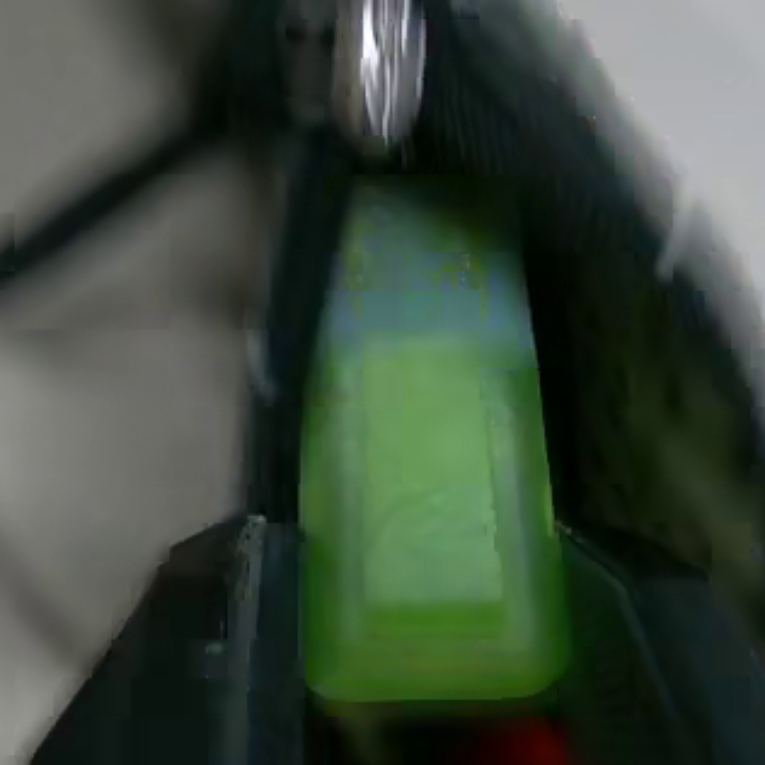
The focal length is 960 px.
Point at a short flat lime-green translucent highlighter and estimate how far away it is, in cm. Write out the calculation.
Pixel: (422, 470)
Endpoints: (303, 447), (543, 439)
Apparent size = sqrt((543 - 303)^2 + (447 - 439)^2) = 240 px
Physical size ≈ 2.4 cm
Depth = focal length * physical size / apparent size = 960 * 2.4 / 240 = 9.6 cm
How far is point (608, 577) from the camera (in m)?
0.081
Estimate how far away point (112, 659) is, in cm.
7.1
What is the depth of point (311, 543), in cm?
9.2
